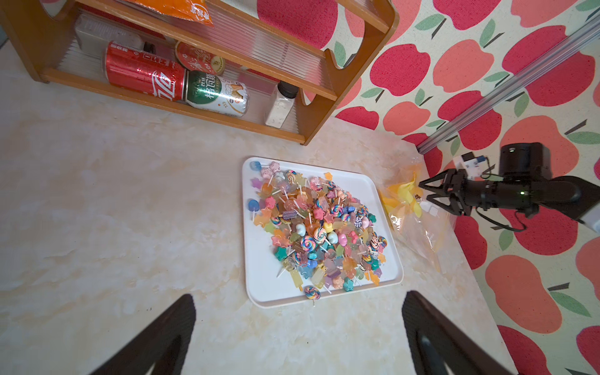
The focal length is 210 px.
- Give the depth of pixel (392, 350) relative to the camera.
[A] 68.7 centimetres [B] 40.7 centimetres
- [B] 40.7 centimetres
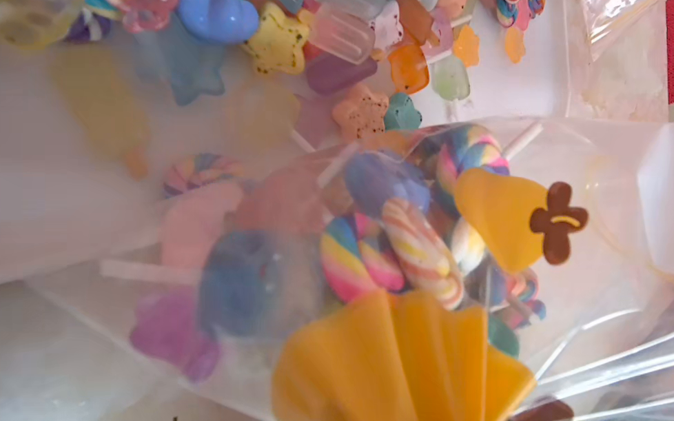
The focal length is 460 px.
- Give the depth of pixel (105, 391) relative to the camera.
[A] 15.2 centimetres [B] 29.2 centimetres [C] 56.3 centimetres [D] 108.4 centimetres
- [A] 15.2 centimetres
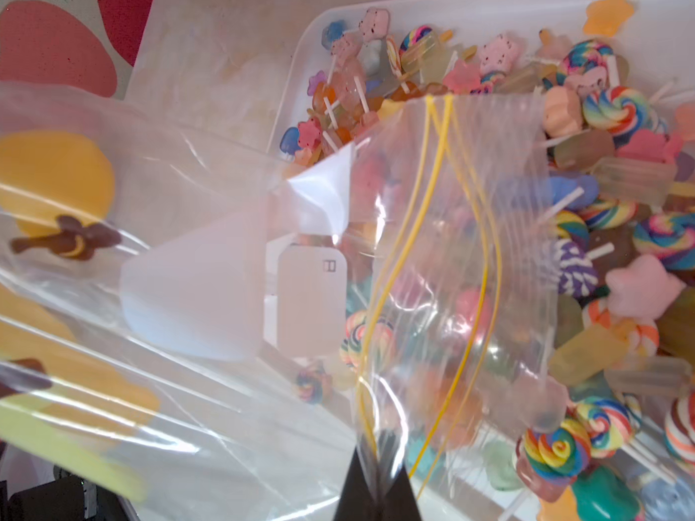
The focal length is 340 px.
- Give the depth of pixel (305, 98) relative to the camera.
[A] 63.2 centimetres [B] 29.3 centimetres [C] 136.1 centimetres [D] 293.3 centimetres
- [B] 29.3 centimetres
